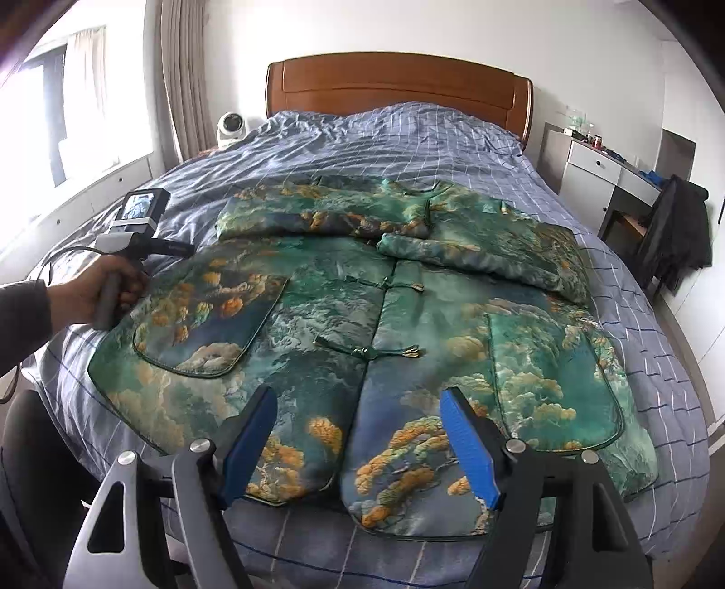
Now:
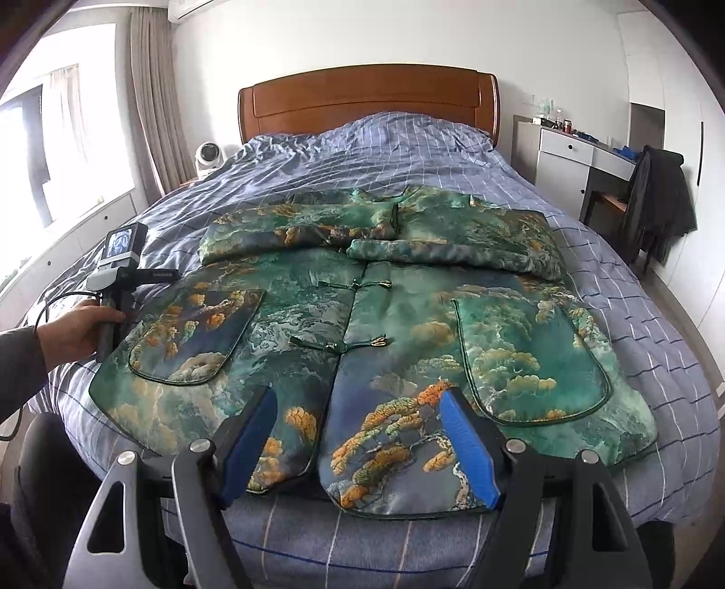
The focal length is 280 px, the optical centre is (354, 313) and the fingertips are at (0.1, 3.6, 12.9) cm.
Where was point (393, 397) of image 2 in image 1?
[423, 414]
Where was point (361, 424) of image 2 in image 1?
[389, 442]
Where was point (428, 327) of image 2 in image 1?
[462, 342]
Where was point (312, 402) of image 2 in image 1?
[338, 412]
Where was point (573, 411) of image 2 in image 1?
[588, 444]
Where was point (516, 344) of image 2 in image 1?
[544, 369]
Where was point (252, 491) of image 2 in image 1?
[267, 503]
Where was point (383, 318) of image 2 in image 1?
[415, 326]
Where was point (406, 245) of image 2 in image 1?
[439, 248]
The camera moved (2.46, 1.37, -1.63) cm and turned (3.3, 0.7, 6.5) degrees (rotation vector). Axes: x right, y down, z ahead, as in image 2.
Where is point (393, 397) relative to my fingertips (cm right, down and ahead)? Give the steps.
In image 1: (423, 414)
Lens distortion: too large to triangulate
Depth ~ 18.4 cm
Right of the camera ~ 2.6 cm
Down from the camera ~ 5.7 cm
Offset = (right, down, depth) - fingertips = (2.6, 5.7, 18.4) - (0.1, 3.6, 12.9) = (2.5, 2.1, 5.5) cm
Between the fingers? no
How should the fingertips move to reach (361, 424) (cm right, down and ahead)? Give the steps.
In image 1: (389, 442)
Lens distortion: too large to triangulate
Depth ~ 17.1 cm
Right of the camera ~ 0.4 cm
Down from the camera ~ 7.2 cm
Offset = (right, down, depth) - fingertips = (0.4, 7.2, 17.1) - (0.1, 3.6, 12.9) = (0.3, 3.6, 4.2) cm
Between the fingers? no
